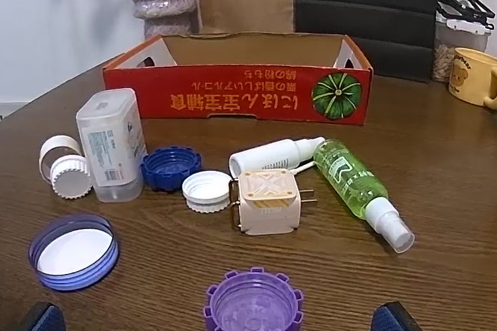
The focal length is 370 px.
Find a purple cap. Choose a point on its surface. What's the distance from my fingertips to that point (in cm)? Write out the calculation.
Where the fingertips would meet: pixel (222, 296), depth ≈ 12.9 cm
Purple cap: pixel (253, 318), depth ≈ 18.9 cm
Ahead = object depth − fingertip depth = 18.9 − 12.9 = 6.0 cm
Right of the fingertips ≈ 1.7 cm
Down from the fingertips ≈ 3.0 cm
Straight-line distance = √(ahead² + right² + down²) = √(6.0² + 1.7² + 3.0²) = 6.9 cm
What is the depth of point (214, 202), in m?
0.281
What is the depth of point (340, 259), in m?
0.238
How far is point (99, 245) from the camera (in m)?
0.257
